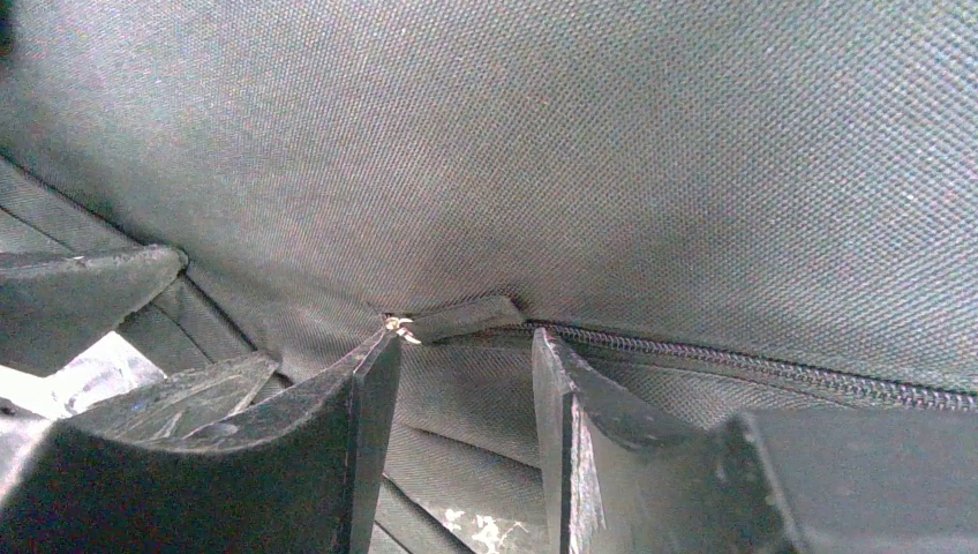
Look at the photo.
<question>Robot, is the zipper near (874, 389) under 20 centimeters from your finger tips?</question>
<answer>yep</answer>
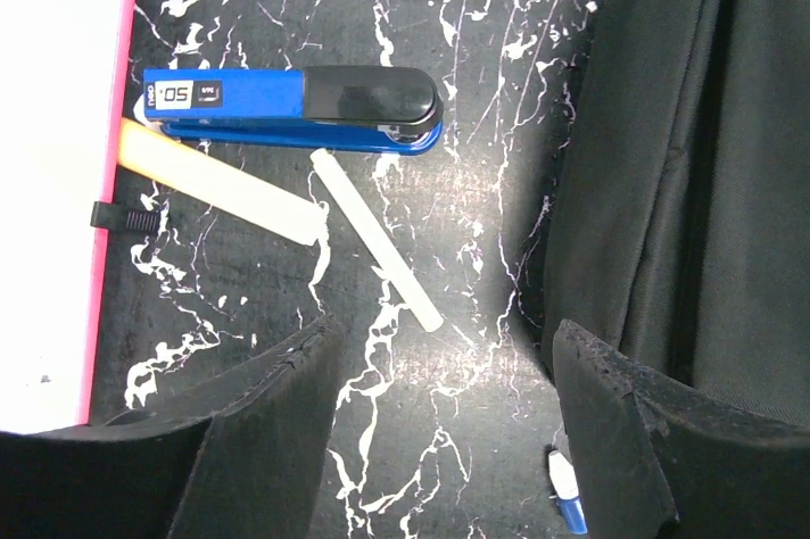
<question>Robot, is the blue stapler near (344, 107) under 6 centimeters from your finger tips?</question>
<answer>nope</answer>
